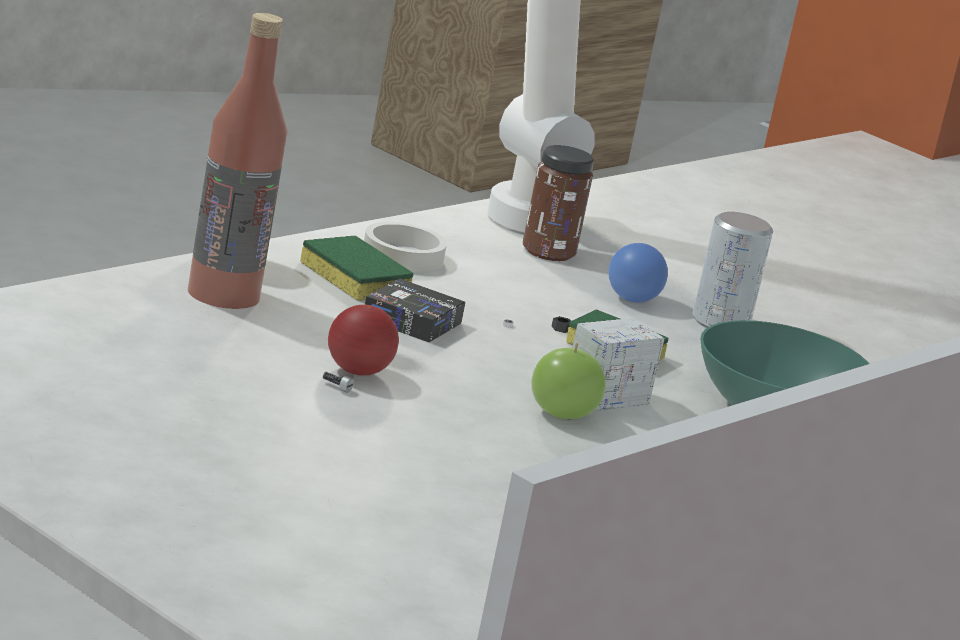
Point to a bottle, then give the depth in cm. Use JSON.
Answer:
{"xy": [241, 180], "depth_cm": 259.7}

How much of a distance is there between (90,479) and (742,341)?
78.9cm

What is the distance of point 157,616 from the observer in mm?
2044

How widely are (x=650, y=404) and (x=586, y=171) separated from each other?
40.2 cm

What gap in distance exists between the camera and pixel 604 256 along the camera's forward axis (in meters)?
3.007

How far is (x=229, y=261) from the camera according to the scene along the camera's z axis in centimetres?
262.9

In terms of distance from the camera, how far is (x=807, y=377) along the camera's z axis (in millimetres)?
2711

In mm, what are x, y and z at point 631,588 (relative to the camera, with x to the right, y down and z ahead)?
(111, 196, 1882)

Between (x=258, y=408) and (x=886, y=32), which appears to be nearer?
(x=258, y=408)

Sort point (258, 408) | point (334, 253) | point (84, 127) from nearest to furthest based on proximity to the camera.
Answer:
1. point (258, 408)
2. point (334, 253)
3. point (84, 127)

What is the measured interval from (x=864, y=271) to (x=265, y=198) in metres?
0.859

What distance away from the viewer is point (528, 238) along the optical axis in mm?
2961

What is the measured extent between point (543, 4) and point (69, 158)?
2.561 meters

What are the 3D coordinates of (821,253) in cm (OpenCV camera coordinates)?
(41.9, -8.2, 316.3)

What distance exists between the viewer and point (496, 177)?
5.630 m

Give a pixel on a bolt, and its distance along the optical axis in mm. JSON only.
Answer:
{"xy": [342, 382], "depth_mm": 2499}

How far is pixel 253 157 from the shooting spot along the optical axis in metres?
2.589

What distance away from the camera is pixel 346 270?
2.742 metres

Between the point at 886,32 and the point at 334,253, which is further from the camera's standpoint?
the point at 886,32
